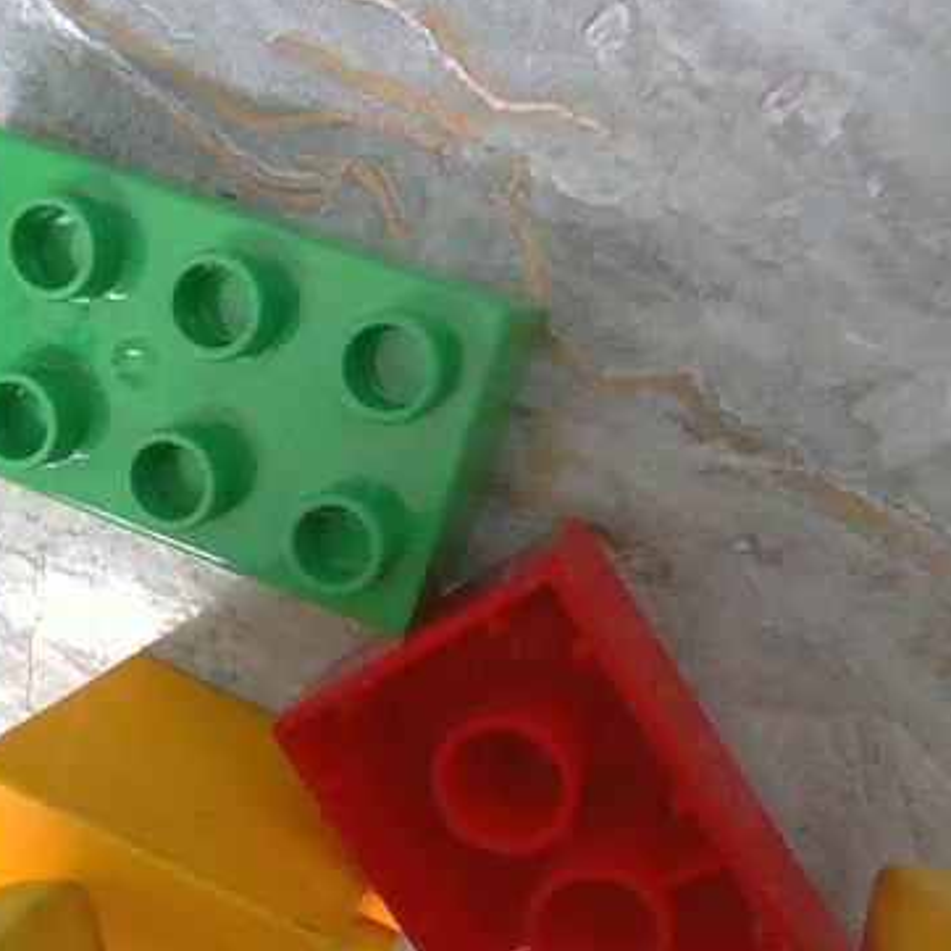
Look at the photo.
Left/right direction to push the red lego at 524,771 to the green lego at 271,400: left.
The red lego at 524,771 is the target; the vertical direction the green lego at 271,400 needs to travel in the image is down.
